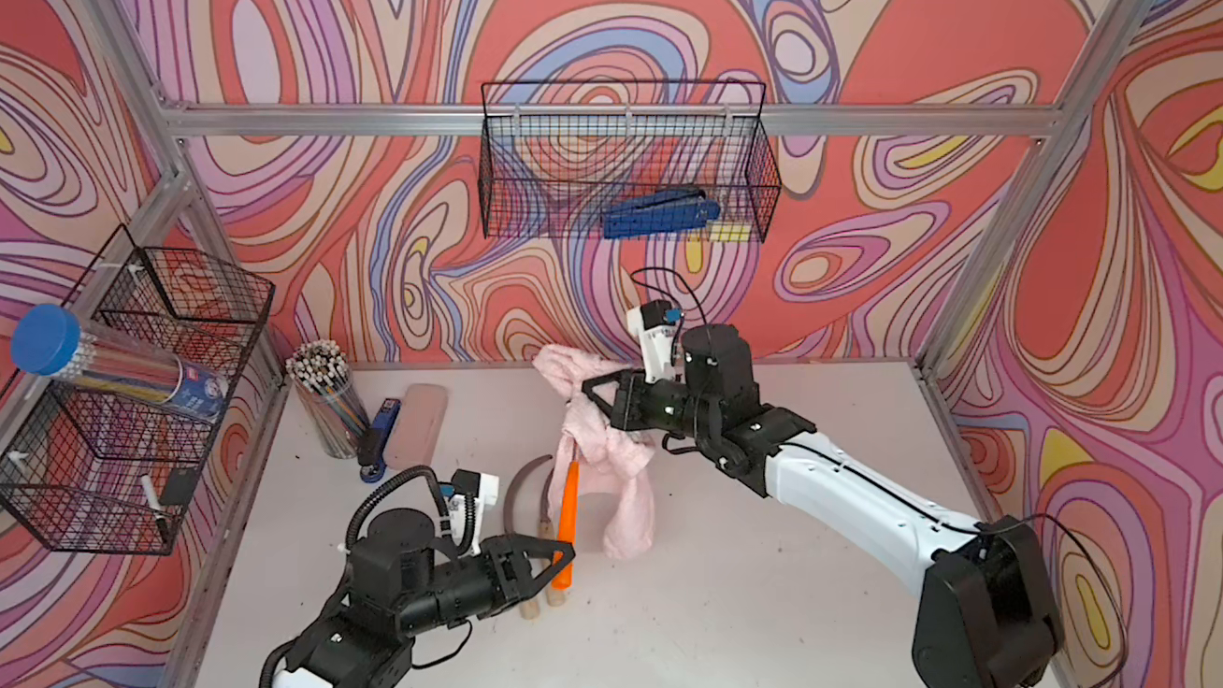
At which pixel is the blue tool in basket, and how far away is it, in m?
(677, 210), 0.927 m
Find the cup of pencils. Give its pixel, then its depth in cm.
(320, 372), 96.6 cm
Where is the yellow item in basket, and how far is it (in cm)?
(722, 232), 85.7 cm
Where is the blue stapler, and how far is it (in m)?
(387, 408), 1.116 m
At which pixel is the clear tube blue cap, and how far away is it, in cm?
(48, 338), 63.5 cm
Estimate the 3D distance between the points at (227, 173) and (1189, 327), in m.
1.211
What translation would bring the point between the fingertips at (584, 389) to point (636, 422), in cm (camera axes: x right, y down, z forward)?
5.6, 4.2, -7.9
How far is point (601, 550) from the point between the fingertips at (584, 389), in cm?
21.1
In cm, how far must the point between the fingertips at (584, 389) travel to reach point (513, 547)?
25.2
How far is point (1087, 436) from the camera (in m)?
0.881
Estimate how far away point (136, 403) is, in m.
0.699
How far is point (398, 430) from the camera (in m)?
1.104
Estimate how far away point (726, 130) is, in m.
0.904
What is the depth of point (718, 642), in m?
0.905
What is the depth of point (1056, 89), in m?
0.895
